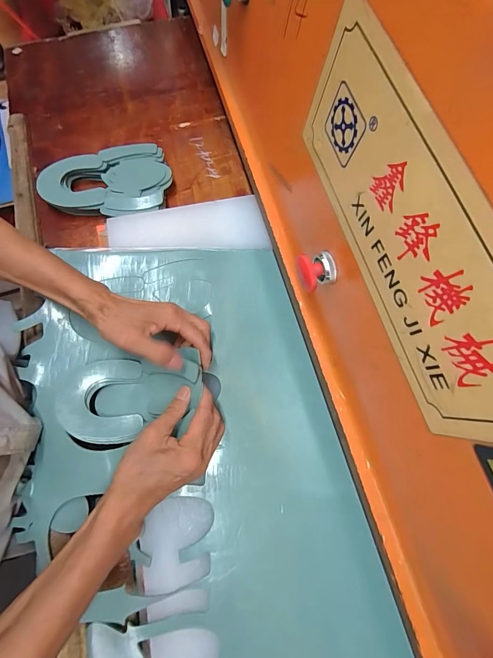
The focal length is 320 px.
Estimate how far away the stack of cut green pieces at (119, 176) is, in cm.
54.6
